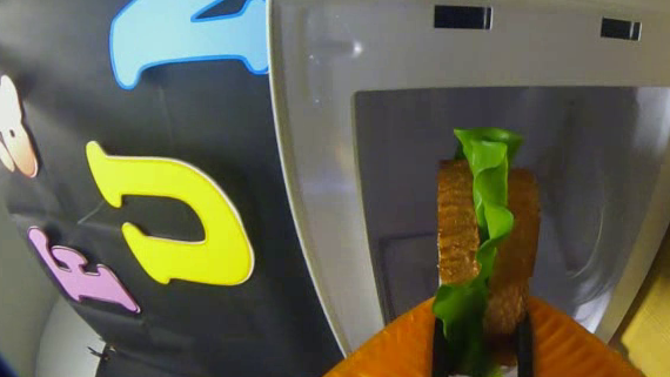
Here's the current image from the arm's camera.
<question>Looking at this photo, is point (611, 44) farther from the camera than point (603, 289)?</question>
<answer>no</answer>
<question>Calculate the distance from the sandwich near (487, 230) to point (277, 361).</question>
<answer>Close to 0.808 metres.</answer>
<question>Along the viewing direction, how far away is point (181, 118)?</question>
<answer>I'd estimate 0.522 metres.</answer>
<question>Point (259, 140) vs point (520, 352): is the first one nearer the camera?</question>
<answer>no</answer>
